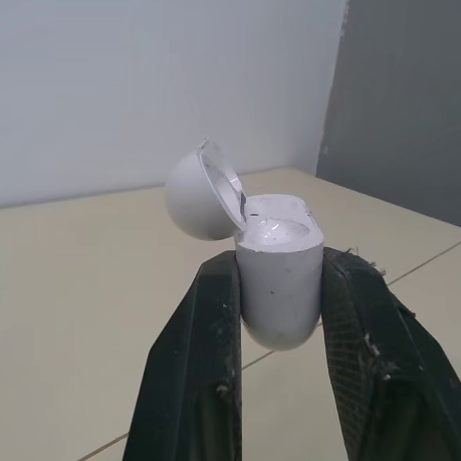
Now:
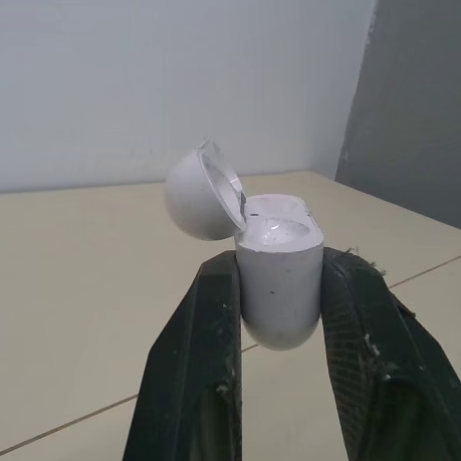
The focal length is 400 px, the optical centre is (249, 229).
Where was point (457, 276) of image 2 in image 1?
[444, 273]
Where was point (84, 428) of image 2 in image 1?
out of view
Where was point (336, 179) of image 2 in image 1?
[317, 174]
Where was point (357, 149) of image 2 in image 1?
[336, 143]
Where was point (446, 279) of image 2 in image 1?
[433, 277]
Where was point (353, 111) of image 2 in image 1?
[330, 105]
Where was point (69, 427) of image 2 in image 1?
out of view
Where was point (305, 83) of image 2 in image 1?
[281, 79]
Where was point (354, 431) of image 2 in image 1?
on the gripper
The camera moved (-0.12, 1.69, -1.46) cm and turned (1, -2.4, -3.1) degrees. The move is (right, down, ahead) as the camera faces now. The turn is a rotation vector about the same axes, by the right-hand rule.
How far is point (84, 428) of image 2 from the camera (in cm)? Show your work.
Match in image 1: out of view, so can't triangulate
Depth ≈ 22.2 cm
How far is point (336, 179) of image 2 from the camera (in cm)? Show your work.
Match in image 1: (317, 174)
Lens distortion: small
Without the rotation = (317, 174) rotated by (-1, 2.4, 3.1) degrees = (337, 185)
Disparity in y = 185 - 179 = 6 px, too small to triangulate
Depth ≈ 95.2 cm
